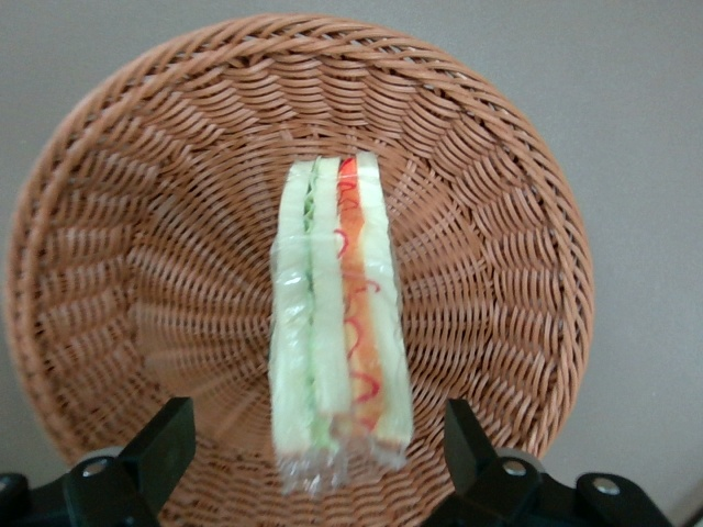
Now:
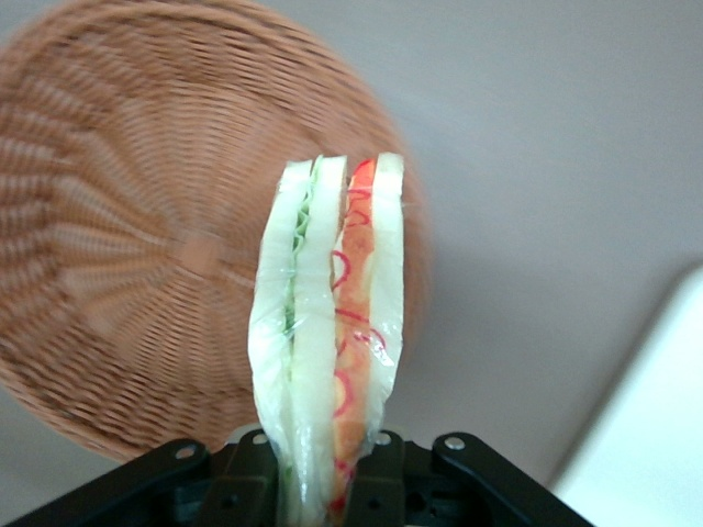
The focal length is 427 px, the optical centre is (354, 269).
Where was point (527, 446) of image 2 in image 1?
out of view
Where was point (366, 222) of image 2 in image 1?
moved
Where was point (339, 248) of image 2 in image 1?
moved
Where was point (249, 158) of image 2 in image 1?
hidden
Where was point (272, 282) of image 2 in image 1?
moved
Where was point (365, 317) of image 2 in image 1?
moved
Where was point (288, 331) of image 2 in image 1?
moved
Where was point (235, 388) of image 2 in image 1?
hidden
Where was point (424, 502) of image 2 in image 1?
on the gripper
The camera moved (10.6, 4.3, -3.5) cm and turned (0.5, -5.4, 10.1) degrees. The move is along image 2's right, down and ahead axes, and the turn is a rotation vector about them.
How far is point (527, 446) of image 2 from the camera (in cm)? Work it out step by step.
In image 1: out of view, so can't triangulate
Depth by eye ≈ 31.9 cm
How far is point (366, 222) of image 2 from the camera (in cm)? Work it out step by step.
In image 1: it moved, so can't triangulate
Depth by eye ≈ 12.8 cm
